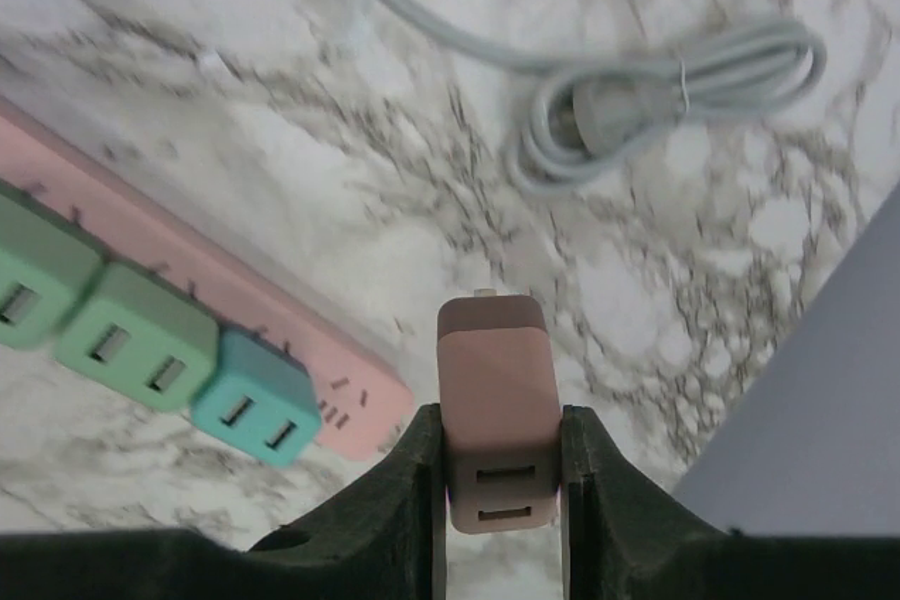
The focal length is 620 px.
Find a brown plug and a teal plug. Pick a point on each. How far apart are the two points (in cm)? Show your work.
Brown plug: pixel (500, 409), depth: about 13.1 cm
Teal plug: pixel (255, 409), depth: about 21.0 cm
Gap across the image: about 9.0 cm
Depth gap = 21.0 - 13.1 = 7.9 cm
Distance = sqrt(gap across the image^2 + depth gap^2) = sqrt(9.0^2 + 7.9^2) = 12.0 cm
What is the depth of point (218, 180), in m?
0.242
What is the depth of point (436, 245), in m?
0.294
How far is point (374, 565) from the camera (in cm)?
6.2
